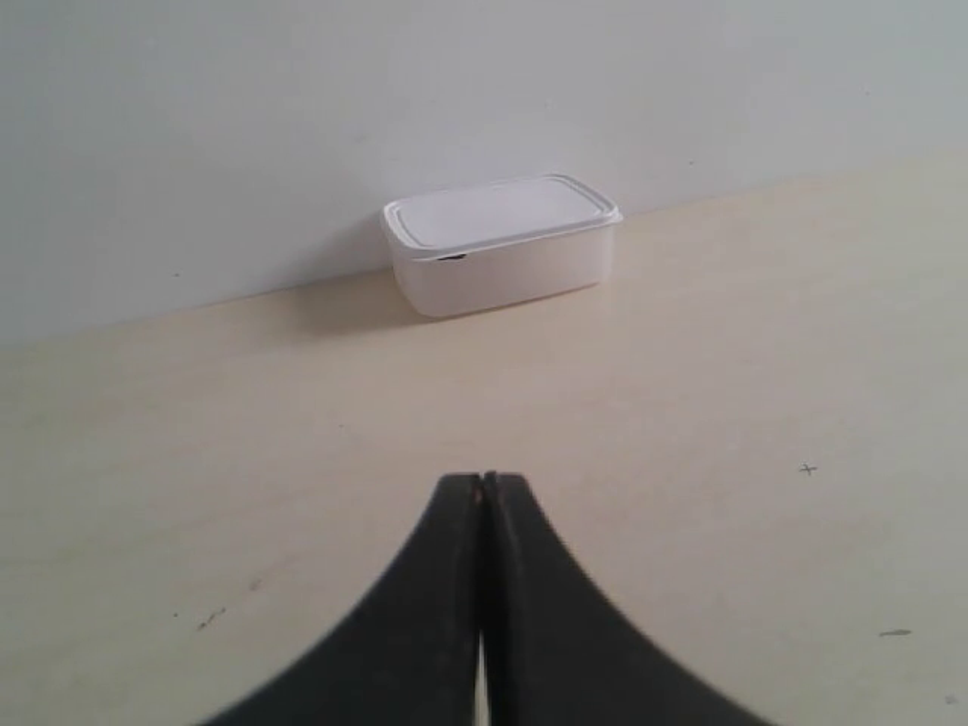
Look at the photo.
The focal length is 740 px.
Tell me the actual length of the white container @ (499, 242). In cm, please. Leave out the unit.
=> 19.0
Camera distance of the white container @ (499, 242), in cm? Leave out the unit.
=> 56.1
